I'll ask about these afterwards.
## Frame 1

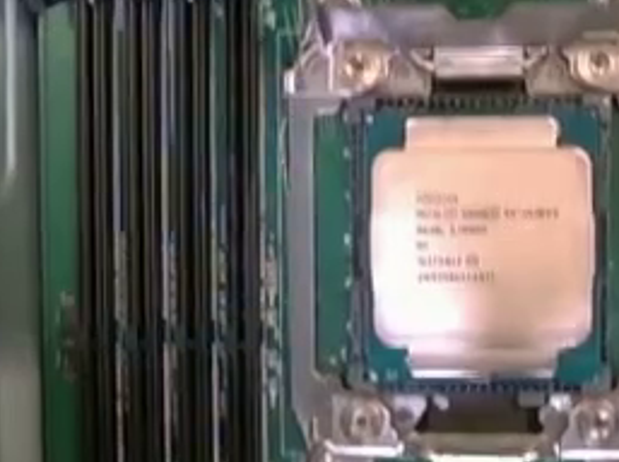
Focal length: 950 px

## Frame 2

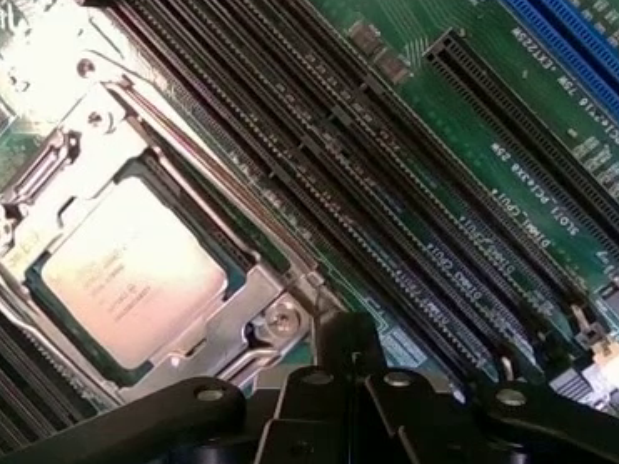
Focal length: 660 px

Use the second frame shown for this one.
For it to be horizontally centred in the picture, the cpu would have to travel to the right.
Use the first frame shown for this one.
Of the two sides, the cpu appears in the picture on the right.
